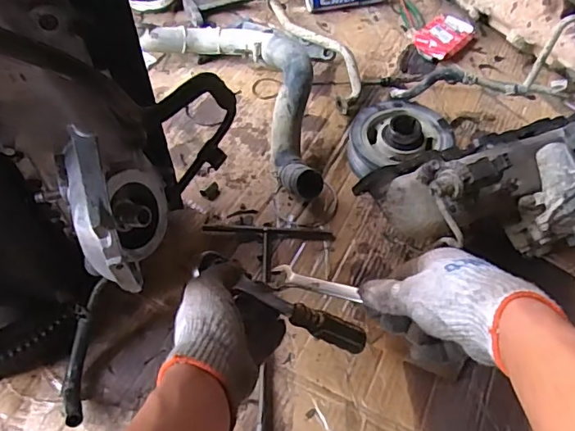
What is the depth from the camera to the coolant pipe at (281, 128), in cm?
77.0
